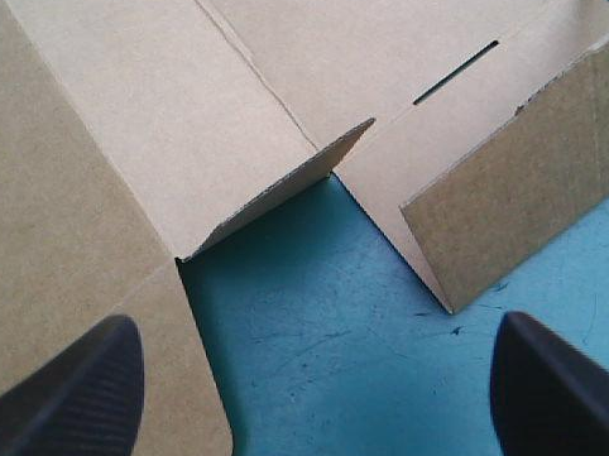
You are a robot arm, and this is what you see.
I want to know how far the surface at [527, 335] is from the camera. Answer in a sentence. It's about 4.2 in away.
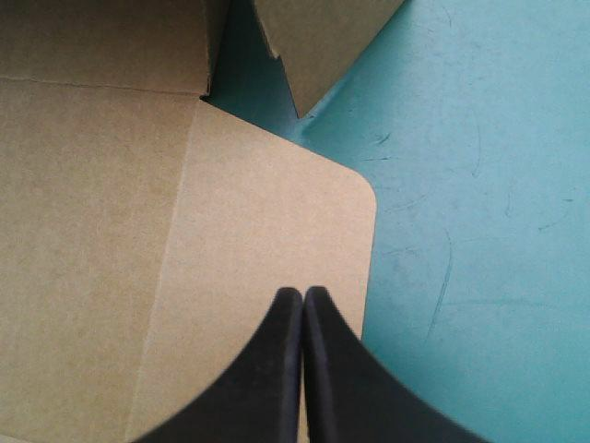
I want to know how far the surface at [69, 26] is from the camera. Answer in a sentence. It's about 10.2 in away.
